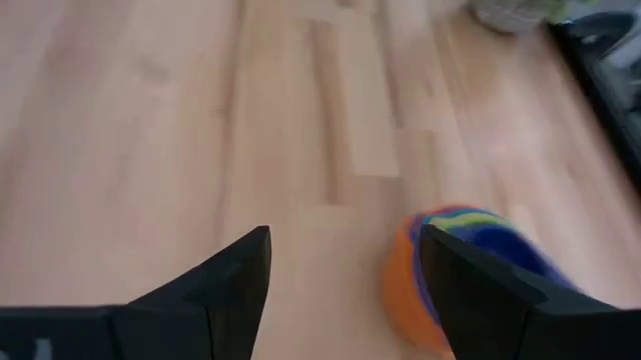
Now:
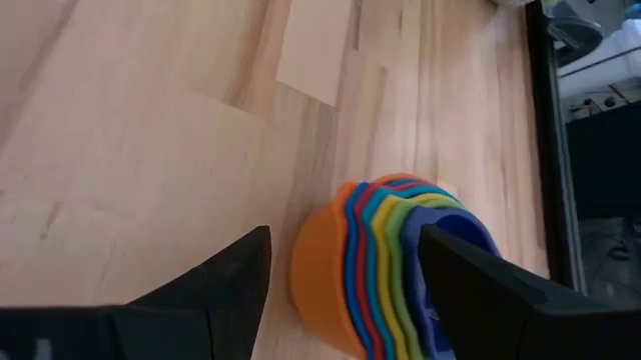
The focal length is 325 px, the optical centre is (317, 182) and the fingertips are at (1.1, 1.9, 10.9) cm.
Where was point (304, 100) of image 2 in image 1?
[377, 181]
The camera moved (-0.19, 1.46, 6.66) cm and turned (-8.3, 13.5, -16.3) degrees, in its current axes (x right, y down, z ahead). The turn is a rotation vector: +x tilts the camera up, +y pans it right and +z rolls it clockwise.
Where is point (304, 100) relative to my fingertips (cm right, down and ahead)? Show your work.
Same point in image 1: (377, 181)
Lens distortion: small
Without the rotation = (377, 181) rotated by (8.3, -13.5, 16.3) degrees = (305, 140)
Parallax in y = 140 - 100 = 40 px
Pixels from centre = 140 - 182 = -42 px
Depth = (focal length × move down - pixels from centre × move ahead) / parallax = (325 × 1.46 - (-42) × 6.66) / 40 = (474.5 - (-279.72)) / 40 = 754.22 / 40 = 18.9 cm
Right of the camera = (x - centre x) × depth / focal length = (304 - 317) × 18.9 / 325 = -0.8 cm
Down from the camera = (y - centre y) × depth / focal length = (100 - 182) × 18.9 / 325 = -4.8 cm
Offset = (right, down, depth) - fingertips = (-0.8, -4.8, 18.9) - (1.1, 1.9, 10.9) = (-1.9, -6.7, 8.0) cm
Would closing now pinch that exact spot? no
